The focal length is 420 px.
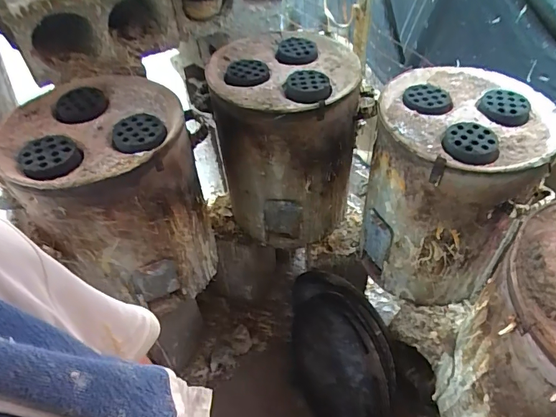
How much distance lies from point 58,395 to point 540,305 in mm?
598

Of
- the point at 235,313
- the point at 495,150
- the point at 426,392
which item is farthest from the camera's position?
the point at 235,313

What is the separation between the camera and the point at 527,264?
60.9 centimetres

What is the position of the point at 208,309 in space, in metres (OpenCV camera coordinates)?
(-0.239, 0.347, 1.482)

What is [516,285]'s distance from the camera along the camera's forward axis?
592 mm

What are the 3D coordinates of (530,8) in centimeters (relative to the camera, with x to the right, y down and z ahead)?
(82.0, -64.9, 133.4)

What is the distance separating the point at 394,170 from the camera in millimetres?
870

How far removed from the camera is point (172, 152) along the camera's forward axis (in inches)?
31.90

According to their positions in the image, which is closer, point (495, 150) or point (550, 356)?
point (550, 356)

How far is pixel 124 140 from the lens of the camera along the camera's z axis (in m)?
0.843

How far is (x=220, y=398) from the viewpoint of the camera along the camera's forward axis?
1317mm

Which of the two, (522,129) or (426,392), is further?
(426,392)

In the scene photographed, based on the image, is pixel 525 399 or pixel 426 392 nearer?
pixel 525 399

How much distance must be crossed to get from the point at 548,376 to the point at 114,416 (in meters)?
0.564

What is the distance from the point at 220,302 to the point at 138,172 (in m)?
0.803

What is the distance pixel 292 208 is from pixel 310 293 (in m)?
0.293

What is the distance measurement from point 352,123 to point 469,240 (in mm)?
371

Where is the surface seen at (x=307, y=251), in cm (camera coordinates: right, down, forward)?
(9.0, 12.8, 125.5)

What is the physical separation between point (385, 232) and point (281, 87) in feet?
1.341

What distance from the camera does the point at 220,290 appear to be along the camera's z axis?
4.833ft

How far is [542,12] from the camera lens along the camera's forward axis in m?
1.345

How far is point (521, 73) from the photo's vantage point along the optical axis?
4.816 feet

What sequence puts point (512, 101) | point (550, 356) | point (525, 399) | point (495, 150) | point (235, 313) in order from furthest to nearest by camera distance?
point (235, 313) → point (512, 101) → point (495, 150) → point (525, 399) → point (550, 356)
